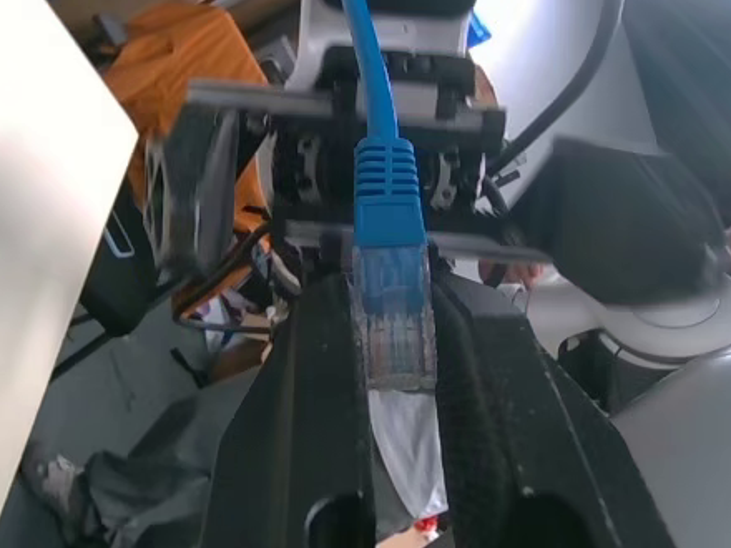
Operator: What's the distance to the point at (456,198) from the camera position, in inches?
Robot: Approximately 6.4 inches
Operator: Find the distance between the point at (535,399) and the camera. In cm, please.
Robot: Approximately 6.9 centimeters
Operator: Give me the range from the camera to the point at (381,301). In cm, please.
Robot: Approximately 9.2 centimeters
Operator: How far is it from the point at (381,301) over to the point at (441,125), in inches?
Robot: Approximately 3.0 inches
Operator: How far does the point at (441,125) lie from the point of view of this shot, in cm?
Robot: Approximately 15.6 centimeters
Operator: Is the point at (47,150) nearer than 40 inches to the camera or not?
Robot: Yes
